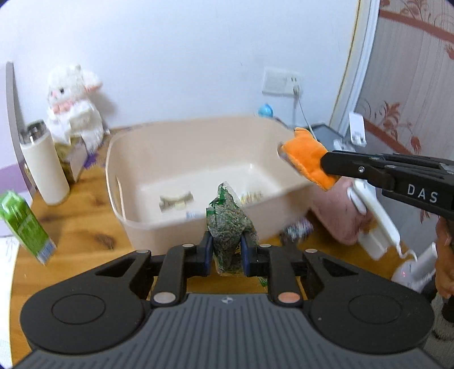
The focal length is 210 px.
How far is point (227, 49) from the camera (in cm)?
53.0
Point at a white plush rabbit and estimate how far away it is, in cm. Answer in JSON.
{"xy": [73, 115], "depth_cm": 36.0}
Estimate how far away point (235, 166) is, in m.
0.445
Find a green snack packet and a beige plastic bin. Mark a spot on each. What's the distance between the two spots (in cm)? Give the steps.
Green snack packet: pixel (227, 222), depth ≈ 13.0 cm
Beige plastic bin: pixel (170, 159), depth ≈ 37.1 cm
Difference in the image plane ≈ 12.4 cm
Depth difference = 37.1 - 13.0 = 24.1 cm
Straight-line distance = sqrt(difference in the image plane^2 + depth difference^2) = sqrt(12.4^2 + 24.1^2) = 27.1 cm
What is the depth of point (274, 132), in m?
0.393
